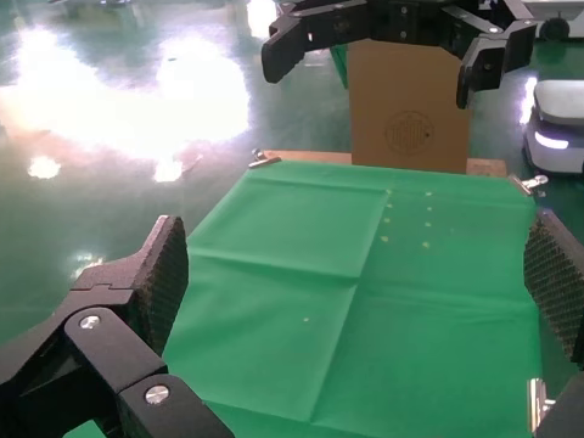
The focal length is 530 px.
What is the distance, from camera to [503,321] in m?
0.735

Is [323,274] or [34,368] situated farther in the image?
[323,274]

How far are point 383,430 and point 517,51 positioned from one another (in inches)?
18.61

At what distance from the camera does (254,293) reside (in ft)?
2.635

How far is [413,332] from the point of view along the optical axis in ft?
2.387

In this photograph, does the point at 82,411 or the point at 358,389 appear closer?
the point at 82,411

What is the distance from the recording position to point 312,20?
30.0 centimetres

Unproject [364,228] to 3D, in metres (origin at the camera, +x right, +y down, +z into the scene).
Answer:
(0.128, 0.016, 0.929)

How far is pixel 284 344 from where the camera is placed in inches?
28.35

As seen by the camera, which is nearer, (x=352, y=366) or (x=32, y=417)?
(x=32, y=417)

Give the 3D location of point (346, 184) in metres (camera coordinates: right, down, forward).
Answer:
(0.108, -0.069, 1.048)

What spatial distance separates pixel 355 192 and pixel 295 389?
0.461 m

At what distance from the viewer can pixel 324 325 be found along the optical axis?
2.451 ft

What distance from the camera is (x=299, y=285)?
81.5 centimetres

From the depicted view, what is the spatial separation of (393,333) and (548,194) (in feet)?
5.182

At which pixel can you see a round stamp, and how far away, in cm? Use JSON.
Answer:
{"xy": [409, 134], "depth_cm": 164.8}

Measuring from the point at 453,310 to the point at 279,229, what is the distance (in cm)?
33.1

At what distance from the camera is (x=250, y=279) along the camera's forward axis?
2.723 feet
